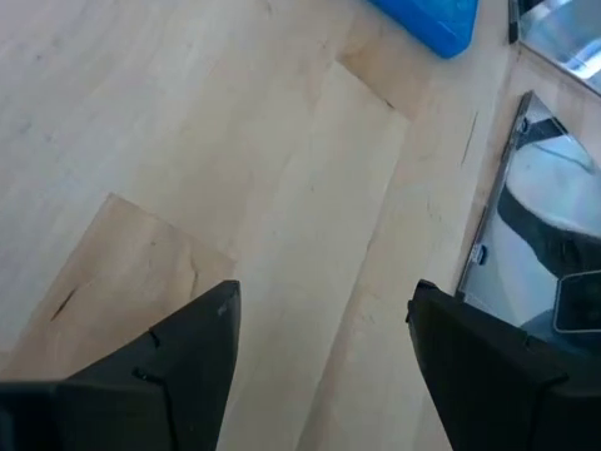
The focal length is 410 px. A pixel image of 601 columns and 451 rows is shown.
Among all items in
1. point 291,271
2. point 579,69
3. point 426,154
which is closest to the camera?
point 291,271

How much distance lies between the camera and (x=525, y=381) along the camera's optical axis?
62 millimetres

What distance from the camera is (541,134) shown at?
0.238 m

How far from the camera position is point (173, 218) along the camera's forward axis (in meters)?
0.128

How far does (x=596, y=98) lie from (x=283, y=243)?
26.5 cm

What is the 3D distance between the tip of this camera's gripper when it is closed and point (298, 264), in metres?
0.038

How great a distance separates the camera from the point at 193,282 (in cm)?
12.7

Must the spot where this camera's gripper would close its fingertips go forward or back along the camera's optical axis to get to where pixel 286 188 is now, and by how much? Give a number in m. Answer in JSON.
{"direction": "forward", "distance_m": 0.040}

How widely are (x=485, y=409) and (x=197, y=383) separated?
5.2 cm

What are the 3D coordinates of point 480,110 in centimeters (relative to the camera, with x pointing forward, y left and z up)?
(21.5, -9.4, 6.0)

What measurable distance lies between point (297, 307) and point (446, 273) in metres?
0.077

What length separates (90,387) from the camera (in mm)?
39

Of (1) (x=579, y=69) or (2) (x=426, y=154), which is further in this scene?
(1) (x=579, y=69)

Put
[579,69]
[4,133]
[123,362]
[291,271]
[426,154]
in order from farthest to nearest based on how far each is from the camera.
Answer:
[579,69] > [426,154] > [291,271] > [4,133] > [123,362]

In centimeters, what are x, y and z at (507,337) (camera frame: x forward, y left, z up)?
(7.5, -3.8, -2.1)

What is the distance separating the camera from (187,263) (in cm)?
12.7

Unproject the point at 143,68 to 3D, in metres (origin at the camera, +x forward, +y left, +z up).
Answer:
(0.132, 0.052, 0.052)

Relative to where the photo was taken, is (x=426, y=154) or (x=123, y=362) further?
(x=426, y=154)

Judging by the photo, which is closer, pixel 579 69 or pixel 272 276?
pixel 272 276

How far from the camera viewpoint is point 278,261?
0.470ft

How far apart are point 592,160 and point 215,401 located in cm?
28.2

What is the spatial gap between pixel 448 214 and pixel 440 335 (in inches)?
4.40

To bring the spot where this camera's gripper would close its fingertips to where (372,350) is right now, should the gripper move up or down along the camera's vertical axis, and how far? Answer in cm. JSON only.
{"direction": "down", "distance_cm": 2.8}

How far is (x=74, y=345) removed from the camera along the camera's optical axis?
0.354ft

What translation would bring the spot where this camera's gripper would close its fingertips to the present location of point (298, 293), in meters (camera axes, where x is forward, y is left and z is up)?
(0.035, 0.008, -0.004)

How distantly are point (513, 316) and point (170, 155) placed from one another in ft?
0.573

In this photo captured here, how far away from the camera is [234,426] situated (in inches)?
4.94
